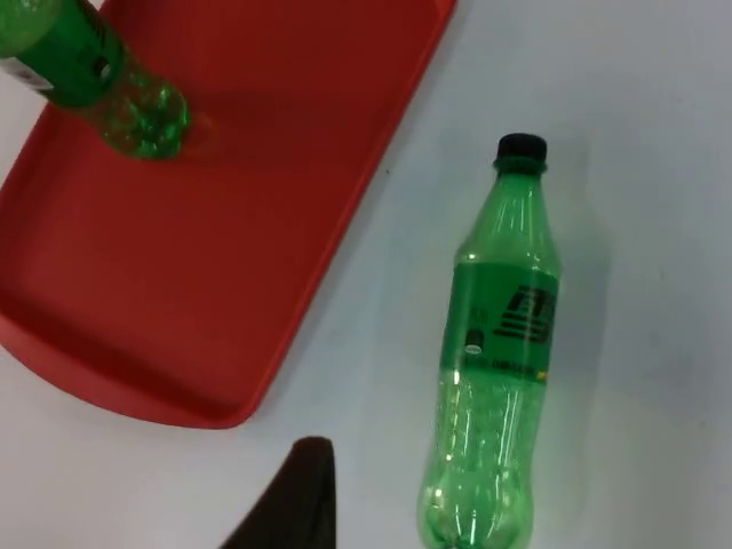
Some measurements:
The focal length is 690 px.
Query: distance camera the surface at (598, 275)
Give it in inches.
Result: 16.8 inches
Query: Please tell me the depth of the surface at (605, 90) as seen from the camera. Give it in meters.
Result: 0.451 meters
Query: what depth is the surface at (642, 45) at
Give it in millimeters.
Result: 452 millimeters
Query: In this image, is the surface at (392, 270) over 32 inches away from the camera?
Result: No
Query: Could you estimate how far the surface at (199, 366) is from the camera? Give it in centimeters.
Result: 47.0 centimeters
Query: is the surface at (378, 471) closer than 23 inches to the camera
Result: Yes
